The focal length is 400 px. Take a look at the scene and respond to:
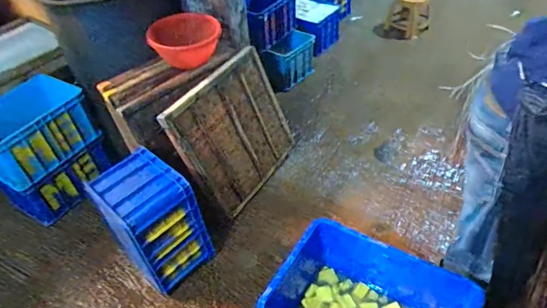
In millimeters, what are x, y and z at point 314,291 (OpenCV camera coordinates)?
(131, 443, 1294)

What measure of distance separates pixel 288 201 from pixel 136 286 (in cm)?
74.6

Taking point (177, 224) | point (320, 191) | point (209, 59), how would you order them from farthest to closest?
point (320, 191) → point (209, 59) → point (177, 224)

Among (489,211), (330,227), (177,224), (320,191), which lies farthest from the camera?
(320,191)

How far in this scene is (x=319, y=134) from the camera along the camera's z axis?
2283 millimetres

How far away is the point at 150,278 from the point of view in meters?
1.510

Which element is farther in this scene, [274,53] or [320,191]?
[274,53]

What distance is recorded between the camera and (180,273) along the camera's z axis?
160.6 cm

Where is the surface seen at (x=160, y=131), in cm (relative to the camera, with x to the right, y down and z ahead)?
(-45.0, -9.0, 160.0)

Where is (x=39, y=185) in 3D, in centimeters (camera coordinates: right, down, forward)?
(-105.4, 14.0, 180.0)

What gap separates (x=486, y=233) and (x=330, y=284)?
0.513 metres

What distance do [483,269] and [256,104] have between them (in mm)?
1207

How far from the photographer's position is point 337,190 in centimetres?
196.8

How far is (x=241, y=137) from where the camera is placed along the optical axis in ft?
6.034

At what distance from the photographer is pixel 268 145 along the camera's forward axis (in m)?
2.005

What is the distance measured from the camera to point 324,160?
212.4 cm

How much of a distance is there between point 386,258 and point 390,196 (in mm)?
777

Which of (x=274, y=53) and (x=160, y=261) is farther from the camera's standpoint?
(x=274, y=53)

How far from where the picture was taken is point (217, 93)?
1721mm

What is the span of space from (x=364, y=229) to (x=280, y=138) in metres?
0.635

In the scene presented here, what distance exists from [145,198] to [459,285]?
1039 millimetres

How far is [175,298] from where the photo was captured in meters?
1.614

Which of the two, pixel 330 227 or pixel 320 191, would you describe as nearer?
pixel 330 227
